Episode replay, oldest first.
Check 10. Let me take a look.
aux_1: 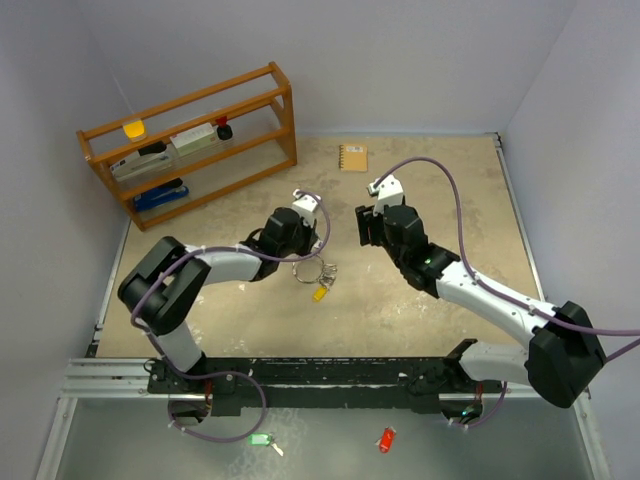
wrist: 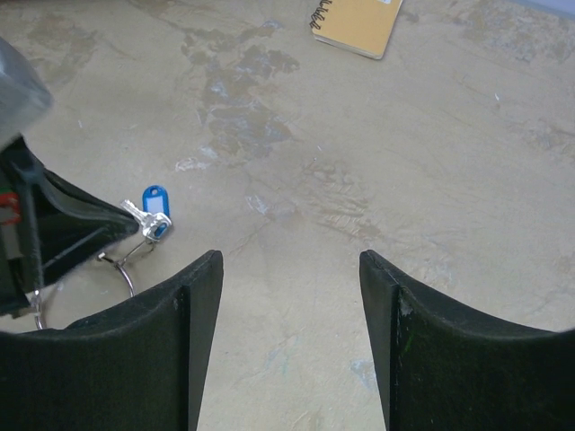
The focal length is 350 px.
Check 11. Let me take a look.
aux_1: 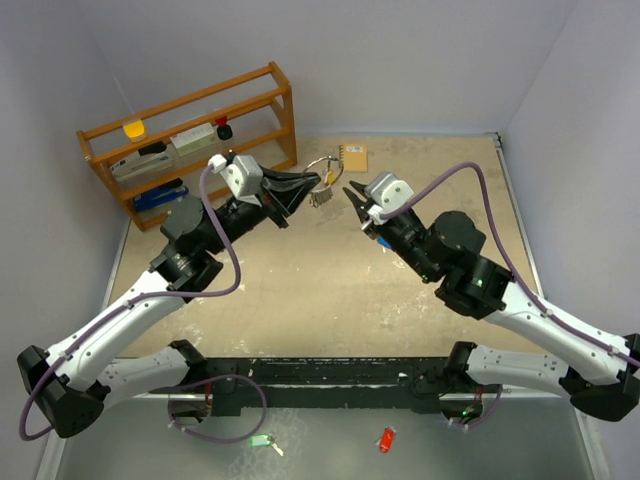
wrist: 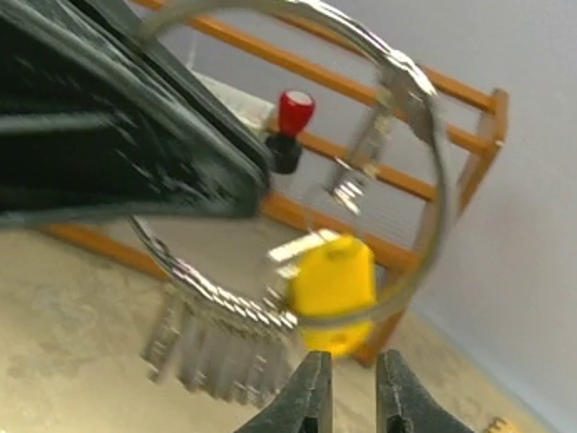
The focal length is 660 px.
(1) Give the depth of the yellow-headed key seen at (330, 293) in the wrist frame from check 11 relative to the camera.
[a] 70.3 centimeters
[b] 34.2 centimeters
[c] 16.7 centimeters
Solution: c
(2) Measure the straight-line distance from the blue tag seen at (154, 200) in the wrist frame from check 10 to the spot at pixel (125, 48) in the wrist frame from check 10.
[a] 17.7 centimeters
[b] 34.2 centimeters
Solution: a
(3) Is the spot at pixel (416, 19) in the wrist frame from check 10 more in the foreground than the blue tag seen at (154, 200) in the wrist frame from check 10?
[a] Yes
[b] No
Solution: b
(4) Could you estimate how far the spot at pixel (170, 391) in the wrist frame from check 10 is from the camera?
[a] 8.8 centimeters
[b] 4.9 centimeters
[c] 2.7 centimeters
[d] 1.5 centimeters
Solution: a
